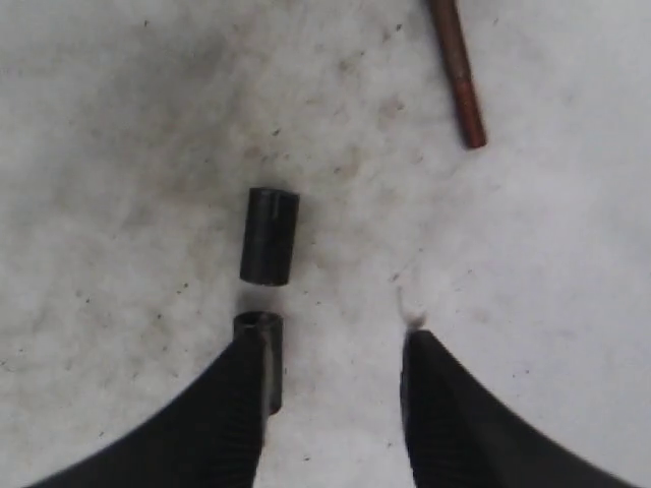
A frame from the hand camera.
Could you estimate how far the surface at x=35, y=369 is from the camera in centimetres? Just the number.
17

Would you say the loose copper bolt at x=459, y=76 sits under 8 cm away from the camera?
no

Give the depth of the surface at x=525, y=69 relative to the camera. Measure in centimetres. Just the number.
19

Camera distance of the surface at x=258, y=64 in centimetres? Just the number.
17

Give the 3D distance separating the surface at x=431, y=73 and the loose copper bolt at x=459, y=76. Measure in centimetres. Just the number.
1

